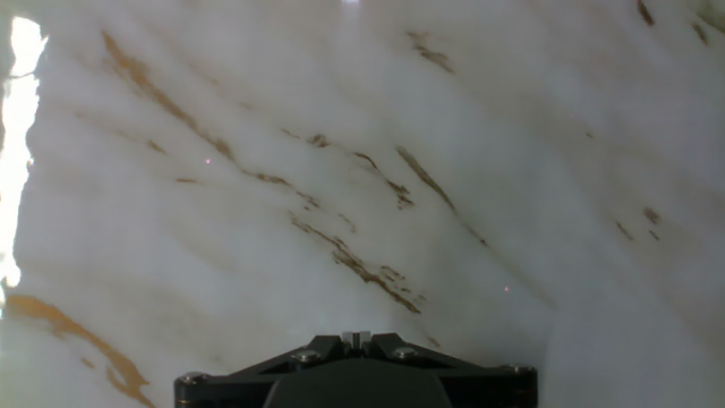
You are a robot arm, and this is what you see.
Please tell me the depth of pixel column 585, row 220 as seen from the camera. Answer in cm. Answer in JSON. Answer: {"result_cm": 27.6}
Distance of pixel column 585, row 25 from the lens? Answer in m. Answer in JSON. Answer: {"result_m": 0.270}
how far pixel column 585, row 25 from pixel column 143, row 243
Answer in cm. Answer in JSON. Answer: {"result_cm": 26.5}
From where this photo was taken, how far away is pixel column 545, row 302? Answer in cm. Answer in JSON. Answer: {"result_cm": 27.9}
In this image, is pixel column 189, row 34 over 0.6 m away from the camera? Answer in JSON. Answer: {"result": false}
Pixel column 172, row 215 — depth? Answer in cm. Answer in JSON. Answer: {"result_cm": 28.2}
